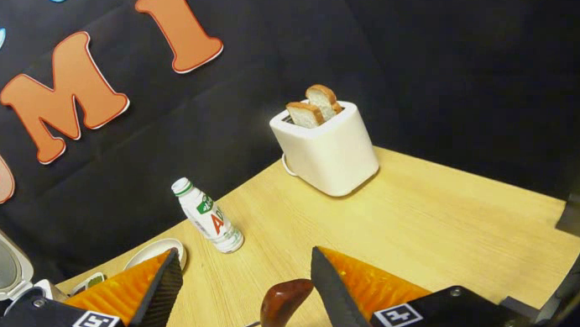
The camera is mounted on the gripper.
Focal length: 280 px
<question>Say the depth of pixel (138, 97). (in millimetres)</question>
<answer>631 millimeters.</answer>
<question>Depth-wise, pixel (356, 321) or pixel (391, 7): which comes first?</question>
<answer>Pixel (356, 321).</answer>
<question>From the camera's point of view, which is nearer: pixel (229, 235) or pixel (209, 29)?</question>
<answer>Pixel (229, 235).</answer>
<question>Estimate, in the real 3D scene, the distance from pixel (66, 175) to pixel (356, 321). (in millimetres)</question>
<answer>853 millimeters.</answer>
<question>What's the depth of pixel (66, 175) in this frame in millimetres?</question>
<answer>597 millimeters.</answer>
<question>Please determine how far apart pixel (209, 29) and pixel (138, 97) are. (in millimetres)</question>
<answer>304 millimeters.</answer>
